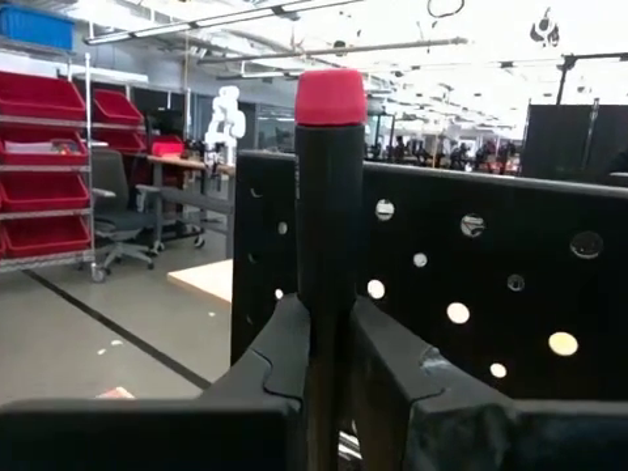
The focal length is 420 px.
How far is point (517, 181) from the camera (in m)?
0.109
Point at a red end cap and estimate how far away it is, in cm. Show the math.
Location: (331, 105)
Opposite edges: (296, 97), (365, 97)
Size in the image = 365 - 296 = 69 px
Physical size ≈ 1.3 cm
Distance from the camera = focal length × physical size / size in the image = 420 × 1.3 / 69 = 7.9 cm
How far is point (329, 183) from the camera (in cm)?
8.5
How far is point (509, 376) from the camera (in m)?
0.117
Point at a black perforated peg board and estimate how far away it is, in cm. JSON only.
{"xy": [538, 274], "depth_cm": 11.0}
